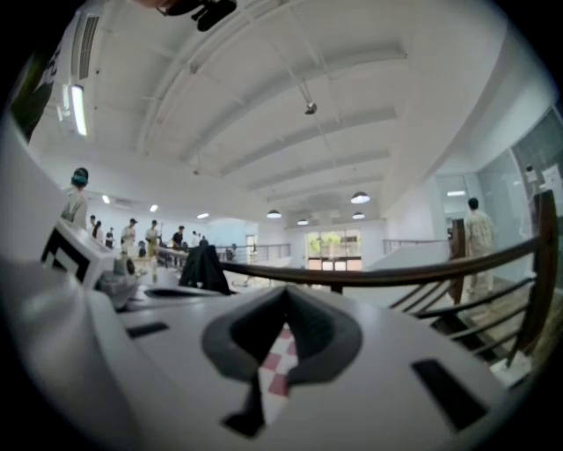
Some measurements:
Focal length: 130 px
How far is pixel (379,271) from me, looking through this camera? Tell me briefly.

It's about 46 cm away.

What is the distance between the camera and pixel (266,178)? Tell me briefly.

Looks like 472 cm.

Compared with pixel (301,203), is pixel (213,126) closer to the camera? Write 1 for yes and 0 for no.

1

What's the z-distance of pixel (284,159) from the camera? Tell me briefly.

It's about 368 cm away.

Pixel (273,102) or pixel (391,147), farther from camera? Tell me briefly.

Pixel (391,147) is further away.

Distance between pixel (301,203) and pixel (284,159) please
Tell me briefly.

Looks like 221 cm.

